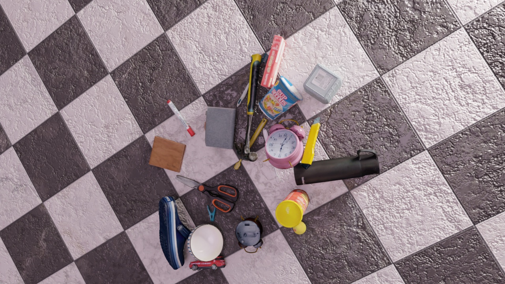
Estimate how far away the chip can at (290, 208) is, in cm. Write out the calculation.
Edges: (307, 194), (278, 222)
Actual size across the view ≈ 11.6 cm
Size in pixels = √((307 − 278)² + (222 − 194)²) = 40 px
Focal length ≈ 360 px
Distance from the camera = focal length × actual size ÷ size in pixels = 360 × 11.6 ÷ 40 = 104.4 cm
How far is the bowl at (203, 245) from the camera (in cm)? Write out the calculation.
Edges: (205, 224), (205, 261)
Actual size across the view ≈ 12.1 cm
Size in pixels = 261 − 224 = 37 px
Distance from the camera = focal length × actual size ÷ size in pixels = 360 × 12.1 ÷ 37 = 117.7 cm
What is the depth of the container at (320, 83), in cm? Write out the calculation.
Edges: (309, 74), (336, 93)
Actual size across the view ≈ 9.4 cm
Size in pixels = √((336 − 309)² + (93 − 74)²) = 33 px
Distance from the camera = focal length × actual size ÷ size in pixels = 360 × 9.4 ÷ 33 = 102.5 cm
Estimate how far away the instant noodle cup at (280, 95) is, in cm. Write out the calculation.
Edges: (262, 112), (294, 85)
Actual size across the view ≈ 12.4 cm
Size in pixels = √((294 − 262)² + (112 − 85)²) = 42 px
Distance from the camera = focal length × actual size ÷ size in pixels = 360 × 12.4 ÷ 42 = 106.3 cm
